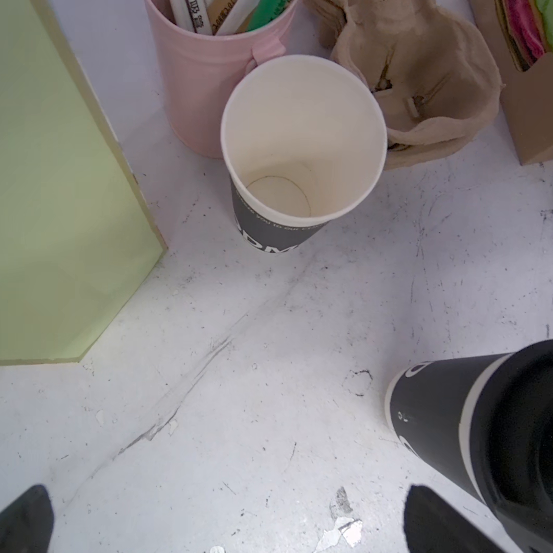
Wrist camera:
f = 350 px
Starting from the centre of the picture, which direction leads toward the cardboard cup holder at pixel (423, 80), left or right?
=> Right.
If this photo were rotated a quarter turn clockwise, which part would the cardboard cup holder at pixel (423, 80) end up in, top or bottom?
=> Bottom.
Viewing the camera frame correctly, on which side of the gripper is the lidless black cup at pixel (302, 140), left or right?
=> Right.
